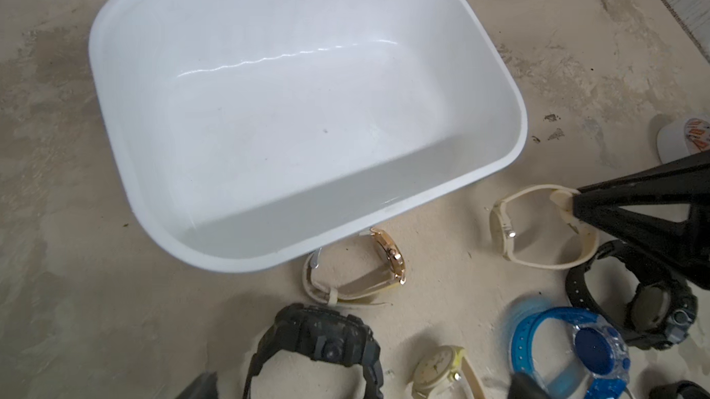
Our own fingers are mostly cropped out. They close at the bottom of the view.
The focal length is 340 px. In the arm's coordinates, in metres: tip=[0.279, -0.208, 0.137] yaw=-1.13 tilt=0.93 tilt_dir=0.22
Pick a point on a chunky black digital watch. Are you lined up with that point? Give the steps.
Chunky black digital watch: pixel (320, 341)
Spot straight below the gripper: (306, 373)
Gap right in the picture ≈ -0.001 m
Gap up in the picture ≈ 0.014 m
Picture right, in the arm's axes = (cos(yaw), sin(yaw)) = (cos(-1.13), sin(-1.13)) = (0.427, -0.904)
Picture up, in the arm's axes = (-sin(yaw), cos(yaw)) = (0.904, 0.427)
Move = gap right · picture right + gap up · picture up = -0.001 · (0.427, -0.904) + 0.014 · (0.904, 0.427) = (0.012, 0.007) m
Goal = tip + move = (0.279, -0.208) + (0.012, 0.007) = (0.291, -0.201) m
Distance to move = √(0.012² + 0.007²) = 0.014 m
Lined up (within 0.02 m)? 0.014 < 0.02, so yes
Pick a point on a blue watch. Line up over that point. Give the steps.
Blue watch: pixel (592, 351)
Spot straight below the gripper: (306, 373)
Gap right in the picture ≈ 0.196 m
Gap up in the picture ≈ 0.012 m
Picture right, in the arm's axes = (cos(yaw), sin(yaw)) = (cos(-1.13), sin(-1.13)) = (0.427, -0.904)
Picture up, in the arm's axes = (-sin(yaw), cos(yaw)) = (0.904, 0.427)
Move = gap right · picture right + gap up · picture up = 0.196 · (0.427, -0.904) + 0.012 · (0.904, 0.427) = (0.095, -0.172) m
Goal = tip + move = (0.279, -0.208) + (0.095, -0.172) = (0.374, -0.380) m
Distance to move = √(0.095² + (-0.172)²) = 0.196 m
Lined up already (within 0.02 m)? 0.196 ≥ 0.02, so no
